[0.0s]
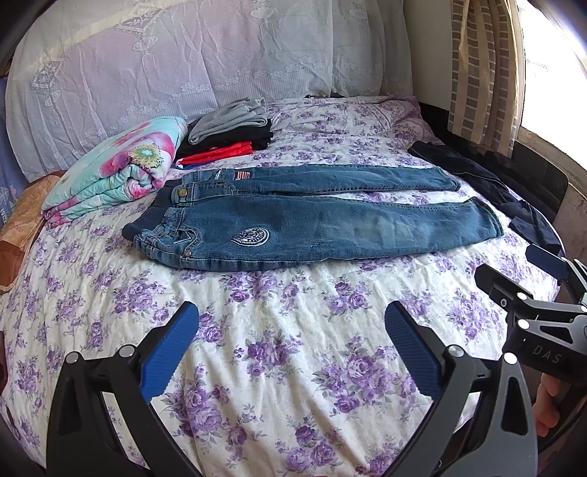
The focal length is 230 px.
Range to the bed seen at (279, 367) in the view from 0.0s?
About 18.5cm.

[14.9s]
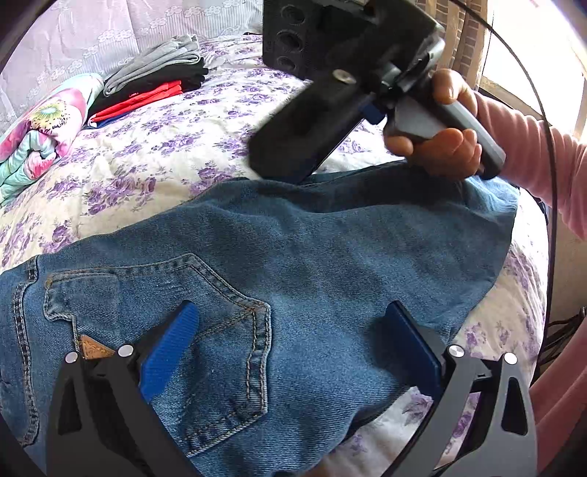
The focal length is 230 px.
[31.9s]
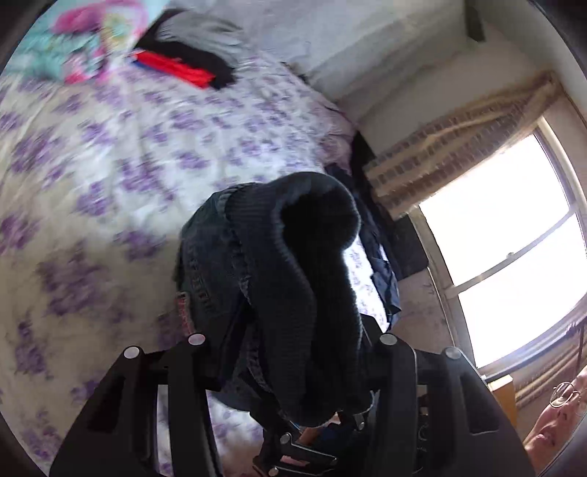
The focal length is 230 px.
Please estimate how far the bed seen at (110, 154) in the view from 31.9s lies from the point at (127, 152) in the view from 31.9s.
roughly 2.9cm

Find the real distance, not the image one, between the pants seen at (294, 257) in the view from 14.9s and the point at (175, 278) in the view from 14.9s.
~6.4cm

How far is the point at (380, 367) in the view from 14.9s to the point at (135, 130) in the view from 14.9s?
About 39.6cm, straight-line.

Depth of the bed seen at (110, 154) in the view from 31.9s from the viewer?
Estimated at 19.5cm.

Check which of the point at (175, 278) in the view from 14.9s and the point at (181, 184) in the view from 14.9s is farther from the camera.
It's the point at (181, 184) in the view from 14.9s.

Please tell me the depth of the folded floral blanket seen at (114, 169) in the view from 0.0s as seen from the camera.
Roughly 38.4cm from the viewpoint.

